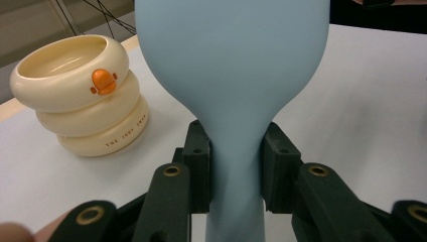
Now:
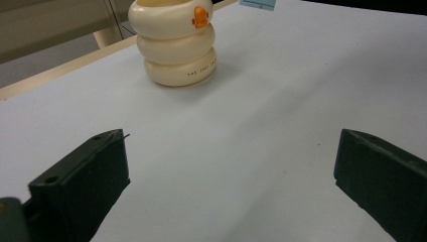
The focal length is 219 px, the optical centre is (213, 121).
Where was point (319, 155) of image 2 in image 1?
out of view
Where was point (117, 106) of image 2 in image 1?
[21, 192]
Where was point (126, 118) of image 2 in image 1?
[28, 213]
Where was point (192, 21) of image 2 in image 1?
[92, 90]
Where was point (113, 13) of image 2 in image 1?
[70, 26]
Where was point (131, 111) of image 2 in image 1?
[37, 200]
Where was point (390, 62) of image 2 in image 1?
[347, 98]
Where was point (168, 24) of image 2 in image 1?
[60, 98]
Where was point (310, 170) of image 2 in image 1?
out of view
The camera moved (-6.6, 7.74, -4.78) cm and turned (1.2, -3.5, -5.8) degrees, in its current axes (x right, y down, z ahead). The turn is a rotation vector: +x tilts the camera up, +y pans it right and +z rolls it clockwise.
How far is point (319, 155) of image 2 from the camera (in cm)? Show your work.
In image 1: out of view, so can't triangulate
Depth ≈ 20.2 cm
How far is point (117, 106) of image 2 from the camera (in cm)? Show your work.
In image 1: (21, 192)
Lens distortion: small
Without the rotation = (21, 192) rotated by (-1.2, 3.5, 5.8) degrees = (36, 175)
Shift in x = 36 − 117 = -81 px
Pixels from centre = 36 − 213 = -177 px
Depth = (focal length × move right − pixels from centre × move ahead) / shift = (219 × (-6.6) − (-177) × (-4.78)) / (-81) = (-1445.4 − 846.06) / (-81) = -2291.46 / (-81) = 28.3 cm
